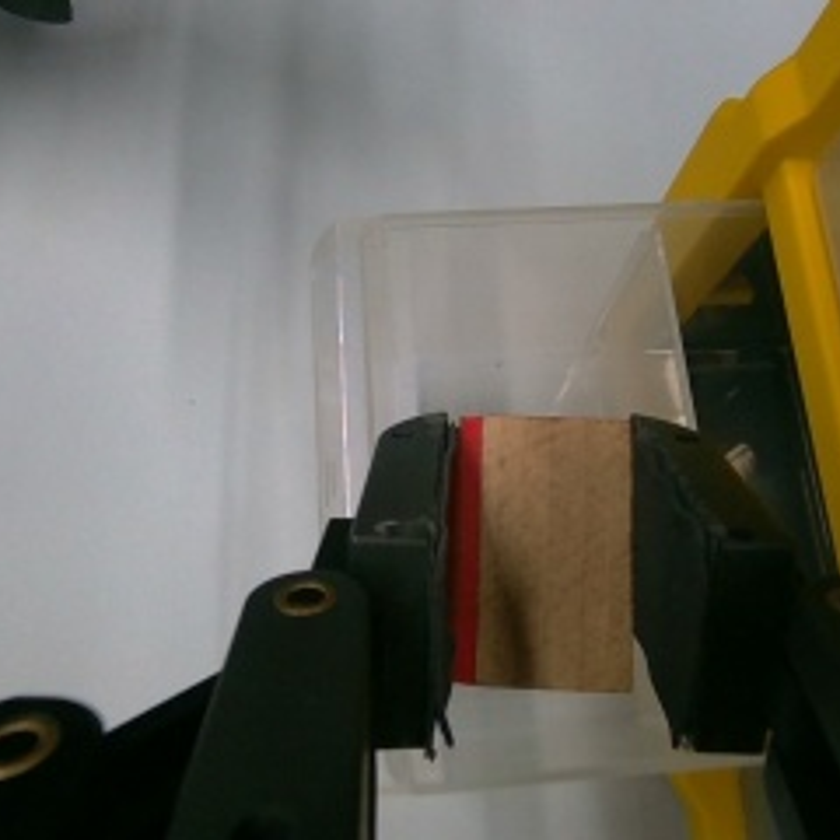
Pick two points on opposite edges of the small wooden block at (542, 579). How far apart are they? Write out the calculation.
Real size ≈ 2.8 cm
Opposite edges: (542, 421), (542, 687)
Apparent size = 687 - 421 = 266 px
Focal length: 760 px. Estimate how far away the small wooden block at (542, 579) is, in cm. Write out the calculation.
Depth = focal length × real size / apparent size = 760 × 2.8 / 266 = 8.0 cm
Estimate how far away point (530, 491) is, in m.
0.082
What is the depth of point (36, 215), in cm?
27.4
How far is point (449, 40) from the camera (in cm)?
31.4
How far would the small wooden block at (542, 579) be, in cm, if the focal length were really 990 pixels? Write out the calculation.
Depth = focal length × real size / apparent size = 990 × 2.8 / 266 = 10.4 cm
